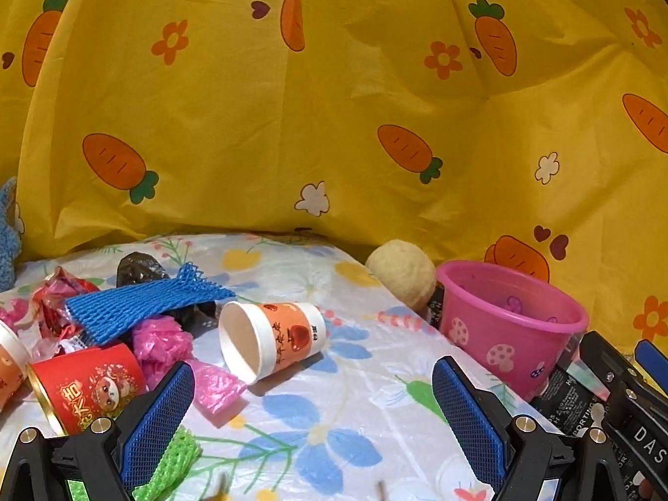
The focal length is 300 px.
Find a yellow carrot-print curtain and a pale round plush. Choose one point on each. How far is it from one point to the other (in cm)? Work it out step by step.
Yellow carrot-print curtain: at (317, 114), depth ≈ 42.9 cm
Pale round plush: at (401, 273), depth ≈ 51.1 cm
Difference across the image ≈ 29.3 cm
Depth difference = 51.1 - 42.9 = 8.2 cm
Total distance = √(difference across the image² + depth difference²) = √(29.3² + 8.2²) = 30.4 cm
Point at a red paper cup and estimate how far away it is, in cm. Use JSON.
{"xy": [88, 386], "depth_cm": 14.8}
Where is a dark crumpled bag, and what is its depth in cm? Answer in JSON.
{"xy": [139, 267], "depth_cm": 30.4}
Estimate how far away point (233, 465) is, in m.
0.17
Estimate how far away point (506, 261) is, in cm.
53.6
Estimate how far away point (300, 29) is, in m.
0.33
